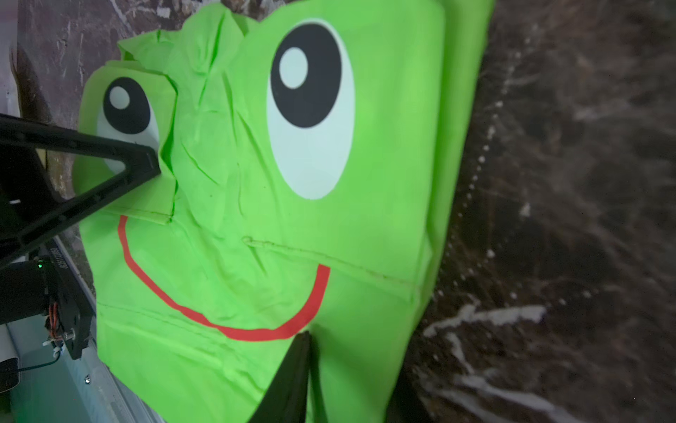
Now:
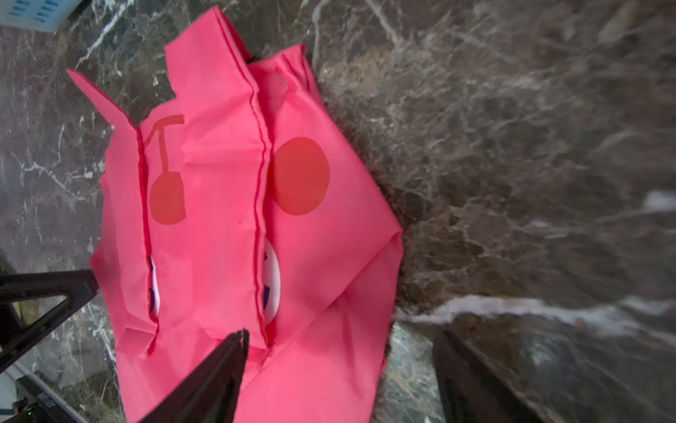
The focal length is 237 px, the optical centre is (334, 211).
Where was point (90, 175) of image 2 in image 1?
[166, 12]
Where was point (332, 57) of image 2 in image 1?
out of view
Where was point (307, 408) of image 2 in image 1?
out of view
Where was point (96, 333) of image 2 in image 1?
hidden
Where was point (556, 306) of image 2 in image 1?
out of view
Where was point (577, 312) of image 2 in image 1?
out of view
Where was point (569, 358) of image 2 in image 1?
out of view
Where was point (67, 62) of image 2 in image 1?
out of view
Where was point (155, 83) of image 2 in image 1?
out of view
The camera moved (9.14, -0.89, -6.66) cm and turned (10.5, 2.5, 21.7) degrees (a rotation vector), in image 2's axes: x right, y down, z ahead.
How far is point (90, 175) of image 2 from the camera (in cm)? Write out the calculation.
Same point in image 1: (166, 12)
Lens distortion: small, but non-square pixels can throw off triangulation
Estimated depth ≈ 23.7 cm
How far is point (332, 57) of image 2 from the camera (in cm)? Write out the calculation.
Same point in image 1: out of view, so can't triangulate
Estimated depth ≈ 12.0 cm
